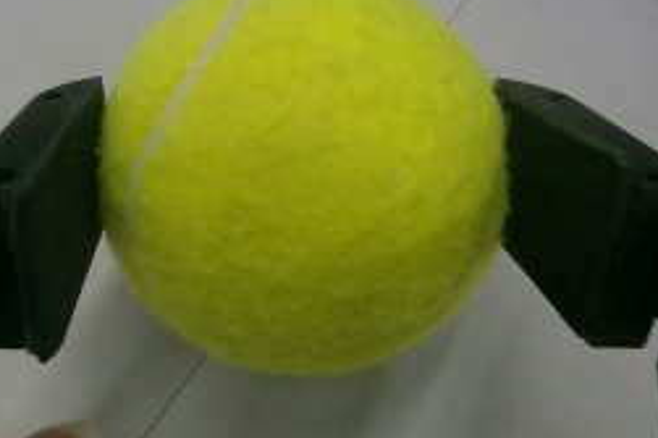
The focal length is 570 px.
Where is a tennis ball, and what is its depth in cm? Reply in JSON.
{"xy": [302, 161], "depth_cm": 7.7}
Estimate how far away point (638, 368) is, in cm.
12.1
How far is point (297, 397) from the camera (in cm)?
11.5
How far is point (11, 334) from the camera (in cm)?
7.9
